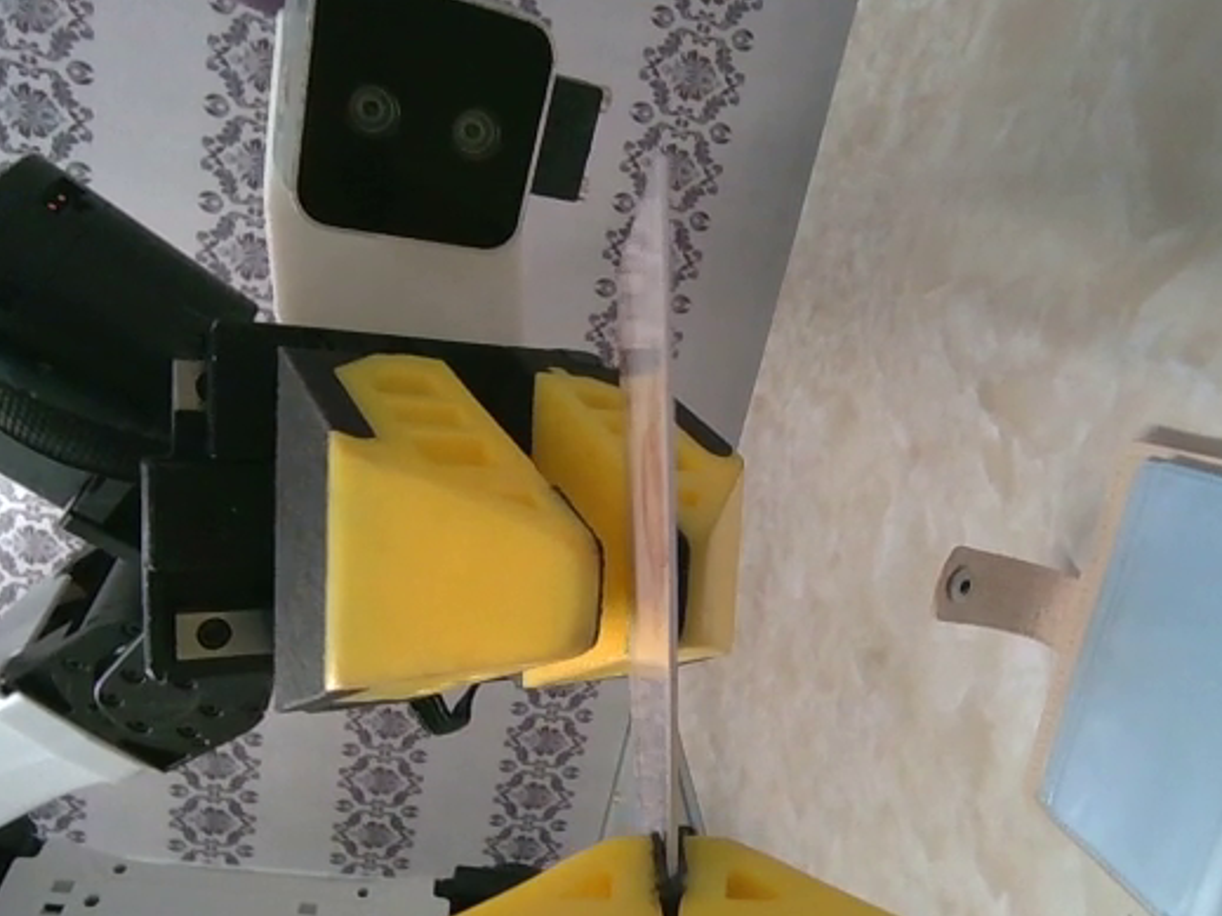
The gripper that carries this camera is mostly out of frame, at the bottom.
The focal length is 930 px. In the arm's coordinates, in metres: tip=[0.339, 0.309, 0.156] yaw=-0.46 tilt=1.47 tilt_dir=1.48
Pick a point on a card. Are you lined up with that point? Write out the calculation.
Card: at (655, 436)
Spot straight below the gripper: right of the picture
Error right in the picture ≈ 0.035 m, ignoring height (the point only appears left of the landing spot because of the viewpoint)
Error up in the picture ≈ 0.026 m
Picture right, in the arm's axes = (cos(yaw), sin(yaw)) = (cos(-0.46), sin(-0.46)) = (0.896, -0.444)
Picture up, in the arm's axes = (-sin(yaw), cos(yaw)) = (0.444, 0.896)
Move = error right * picture right + error up * picture up = 0.035 * (0.896, -0.444) + 0.026 * (0.444, 0.896) = (0.043, 0.008) m
Target = tip + move = (0.339, 0.309) + (0.043, 0.008) = (0.382, 0.317) m
Distance to move = sqrt(0.043^2 + 0.008^2) = 0.044 m
Lined up (within 0.02 m)? 0.044 >= 0.02, so no
